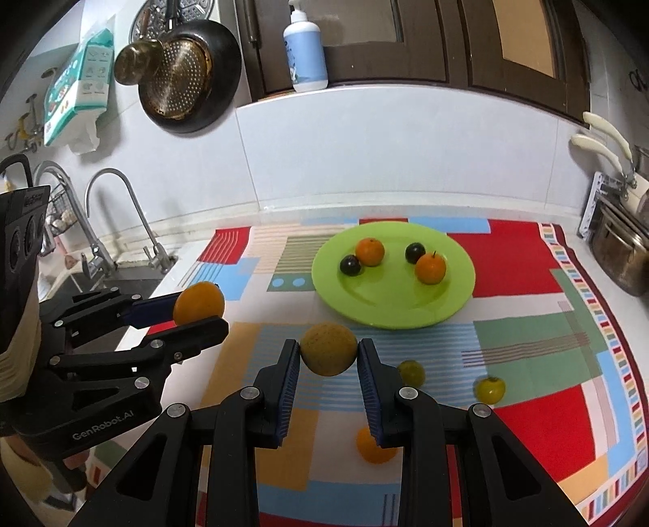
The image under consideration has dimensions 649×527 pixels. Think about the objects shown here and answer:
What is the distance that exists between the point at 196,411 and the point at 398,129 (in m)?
0.416

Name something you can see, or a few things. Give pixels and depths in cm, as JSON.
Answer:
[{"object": "green plate", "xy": [430, 312], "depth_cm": 25.7}, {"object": "yellow fruit", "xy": [329, 349], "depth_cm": 10.6}]

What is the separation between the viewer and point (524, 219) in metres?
0.367

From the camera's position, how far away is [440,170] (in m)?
0.366

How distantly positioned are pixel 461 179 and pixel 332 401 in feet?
1.313

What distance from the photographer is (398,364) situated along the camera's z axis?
0.761 ft

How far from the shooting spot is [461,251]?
1.056 feet

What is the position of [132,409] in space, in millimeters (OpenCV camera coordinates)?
(-72, 48, 61)

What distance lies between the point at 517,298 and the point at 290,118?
1.414 feet

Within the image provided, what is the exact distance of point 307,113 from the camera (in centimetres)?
33.1

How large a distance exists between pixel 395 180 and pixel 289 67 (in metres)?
0.288

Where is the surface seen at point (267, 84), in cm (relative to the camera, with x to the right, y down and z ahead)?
(-11.2, -35.8, 34.9)

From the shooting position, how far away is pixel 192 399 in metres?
0.221

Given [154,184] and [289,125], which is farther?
[154,184]

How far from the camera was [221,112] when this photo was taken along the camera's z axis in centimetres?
32.7

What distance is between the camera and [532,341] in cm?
21.4

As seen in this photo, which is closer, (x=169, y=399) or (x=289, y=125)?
(x=169, y=399)

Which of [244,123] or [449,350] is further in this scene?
[244,123]
